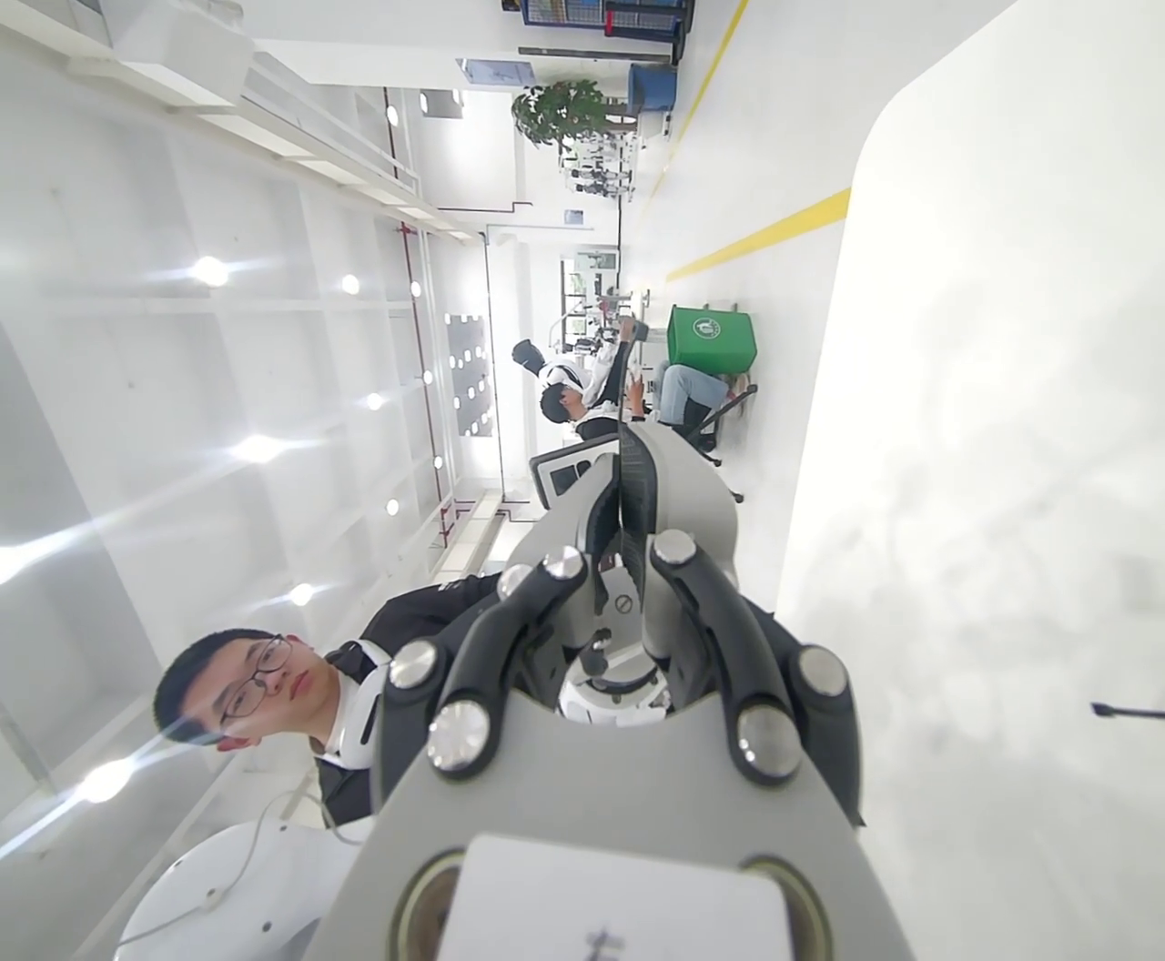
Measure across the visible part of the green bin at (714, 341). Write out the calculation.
Physical size ≈ 37.7 cm
Opposite edges: (709, 374), (714, 310)
Apparent size = √((714 − 709)² + (374 − 310)²) = 64 px
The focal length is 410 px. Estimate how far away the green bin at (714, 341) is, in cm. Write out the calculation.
Distance = focal length × physical size / apparent size = 410 × 37.7 / 64 = 241.5 cm
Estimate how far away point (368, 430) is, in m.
5.773
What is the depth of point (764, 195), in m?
2.222
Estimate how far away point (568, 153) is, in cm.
598.5
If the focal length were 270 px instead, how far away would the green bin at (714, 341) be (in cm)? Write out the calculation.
Distance = focal length × physical size / apparent size = 270 × 37.7 / 64 = 159.0 cm
